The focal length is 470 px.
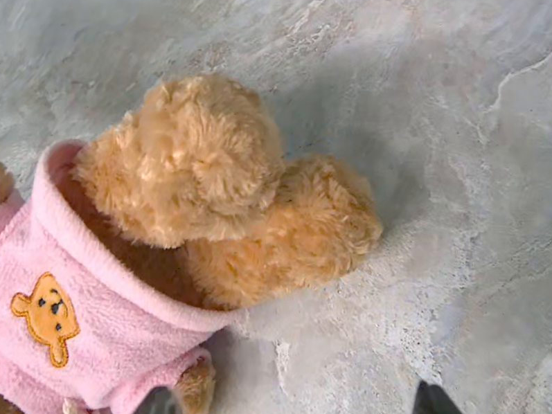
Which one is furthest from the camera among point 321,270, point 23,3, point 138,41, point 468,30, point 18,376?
point 23,3

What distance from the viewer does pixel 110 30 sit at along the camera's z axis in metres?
0.461

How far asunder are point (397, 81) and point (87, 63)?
0.317 m

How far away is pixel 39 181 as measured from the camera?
0.705 ft

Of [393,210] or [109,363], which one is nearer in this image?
[109,363]

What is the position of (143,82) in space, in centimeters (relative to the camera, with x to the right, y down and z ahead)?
(-11.7, -10.5, 40.9)

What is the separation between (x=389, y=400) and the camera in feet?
0.780

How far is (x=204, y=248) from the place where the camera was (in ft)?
0.730

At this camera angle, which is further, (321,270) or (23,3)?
(23,3)

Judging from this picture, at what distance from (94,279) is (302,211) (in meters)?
0.095

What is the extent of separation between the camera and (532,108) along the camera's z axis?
251 mm

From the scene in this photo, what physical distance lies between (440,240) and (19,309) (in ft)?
0.684

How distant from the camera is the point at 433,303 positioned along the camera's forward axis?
0.242 metres

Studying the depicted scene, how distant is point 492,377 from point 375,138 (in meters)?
0.135

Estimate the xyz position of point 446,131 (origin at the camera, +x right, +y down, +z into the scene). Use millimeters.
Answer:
(101, -42, 269)

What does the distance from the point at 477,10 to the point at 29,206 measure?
28.0 cm

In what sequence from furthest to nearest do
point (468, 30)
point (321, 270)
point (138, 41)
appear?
point (138, 41), point (468, 30), point (321, 270)

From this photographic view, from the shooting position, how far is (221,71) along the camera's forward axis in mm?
369

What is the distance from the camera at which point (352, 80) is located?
1.018ft

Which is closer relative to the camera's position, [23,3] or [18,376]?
[18,376]

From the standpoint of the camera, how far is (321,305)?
0.879ft

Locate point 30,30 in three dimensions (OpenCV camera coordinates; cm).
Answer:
(-28.6, -19.5, 53.5)

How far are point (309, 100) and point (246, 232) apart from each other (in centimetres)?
14.4
